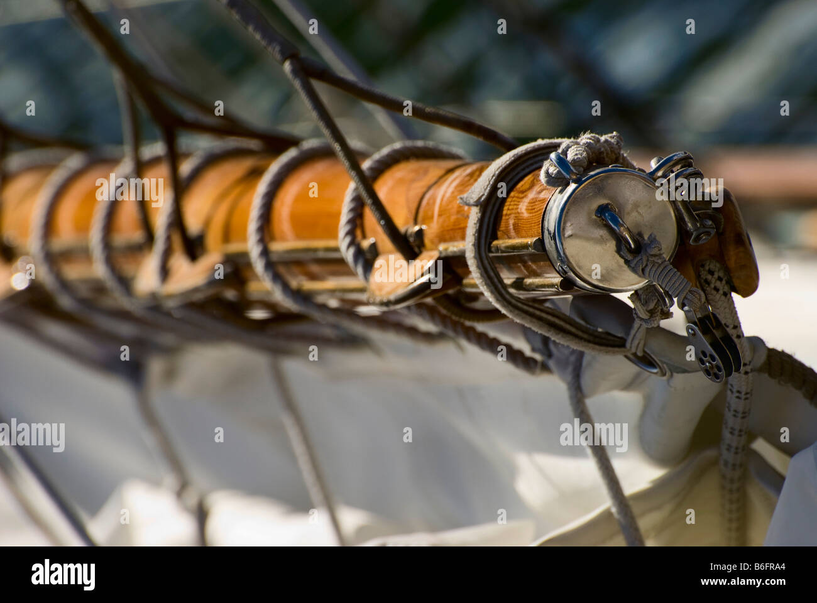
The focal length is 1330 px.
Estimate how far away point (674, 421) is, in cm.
89.5
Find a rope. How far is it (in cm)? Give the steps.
Pixel: (733, 409)
Endpoints: (723, 267), (740, 544)
Span in the image = √((740 − 723)² + (544 − 267)²) = 278 px
Actual span ≈ 18.2 cm
Distance = focal length × actual span / span in the image = 1330 × 18.2 / 278 = 87.1 cm
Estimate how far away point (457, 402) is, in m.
1.111
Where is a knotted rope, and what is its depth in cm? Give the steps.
Pixel: (586, 156)
Endpoints: (539, 174), (623, 143)
Span in the image = √((623 − 539)² + (174 − 143)²) = 90 px
Actual span ≈ 5.1 cm
Distance = focal length × actual span / span in the image = 1330 × 5.1 / 90 = 75.4 cm
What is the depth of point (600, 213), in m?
0.749
